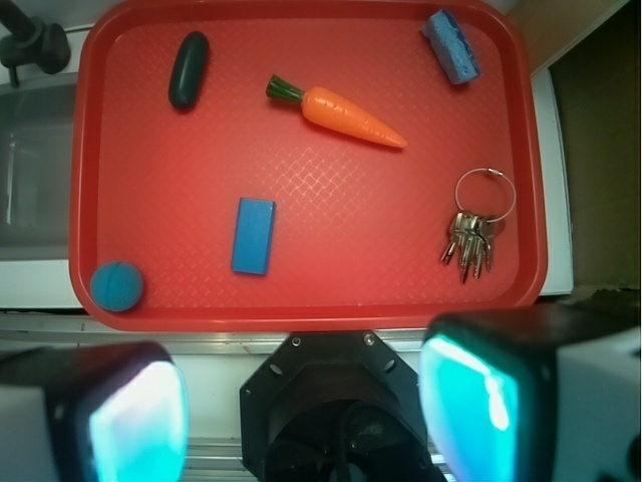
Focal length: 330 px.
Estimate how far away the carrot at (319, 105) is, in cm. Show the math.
True size ≈ 12.6 cm
Opposite edges: (269, 83), (405, 145)
Size in pixels = √((405 − 269)² + (145 − 83)²) = 149 px
Distance = focal length × true size ÷ size in pixels = 330 × 12.6 ÷ 149 = 27.9 cm
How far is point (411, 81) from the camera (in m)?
0.295
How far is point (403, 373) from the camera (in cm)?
25.9
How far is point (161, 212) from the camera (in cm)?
28.4
